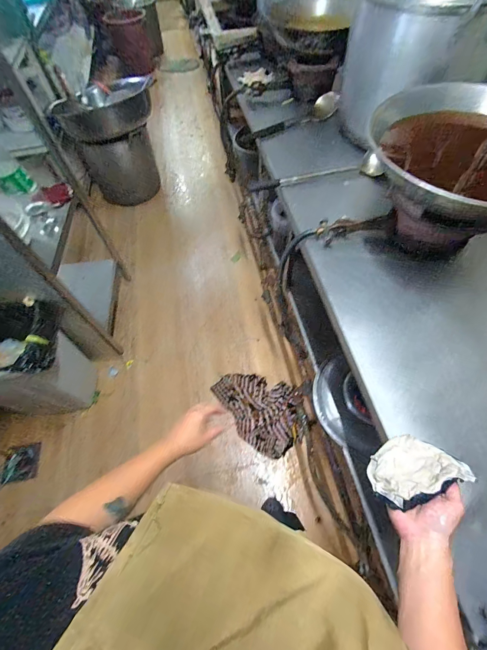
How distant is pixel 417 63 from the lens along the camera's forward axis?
86.5 cm

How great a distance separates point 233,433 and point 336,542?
58.3 centimetres

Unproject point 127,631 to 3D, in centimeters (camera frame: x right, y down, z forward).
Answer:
(-6.9, 18.2, 17.4)

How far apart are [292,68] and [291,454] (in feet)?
5.595

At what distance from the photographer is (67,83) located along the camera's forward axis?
2004 mm

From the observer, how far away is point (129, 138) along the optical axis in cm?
202.0

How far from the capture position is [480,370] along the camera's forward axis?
2.196 feet

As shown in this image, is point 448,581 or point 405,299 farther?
point 405,299

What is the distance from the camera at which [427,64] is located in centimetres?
85.0

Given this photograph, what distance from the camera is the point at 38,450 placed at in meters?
1.410

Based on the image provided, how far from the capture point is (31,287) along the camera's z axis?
1.116 m

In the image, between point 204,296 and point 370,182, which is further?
point 204,296

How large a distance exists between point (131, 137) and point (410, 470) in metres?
2.420

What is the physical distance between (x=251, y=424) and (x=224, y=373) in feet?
1.008

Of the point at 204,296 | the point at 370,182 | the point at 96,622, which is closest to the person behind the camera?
the point at 96,622

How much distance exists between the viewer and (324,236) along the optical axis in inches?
34.36

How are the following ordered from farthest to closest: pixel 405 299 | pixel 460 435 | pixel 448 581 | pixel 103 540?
1. pixel 405 299
2. pixel 460 435
3. pixel 448 581
4. pixel 103 540

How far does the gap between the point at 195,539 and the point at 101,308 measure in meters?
1.853

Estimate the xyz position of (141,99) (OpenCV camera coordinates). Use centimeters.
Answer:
(-66.2, -146.3, 190.9)

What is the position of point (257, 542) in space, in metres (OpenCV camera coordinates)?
(0.012, 0.186, 0.251)

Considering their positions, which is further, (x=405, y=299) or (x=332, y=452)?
(x=332, y=452)

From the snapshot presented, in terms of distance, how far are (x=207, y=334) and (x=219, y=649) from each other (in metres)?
1.525

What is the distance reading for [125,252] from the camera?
1974 mm
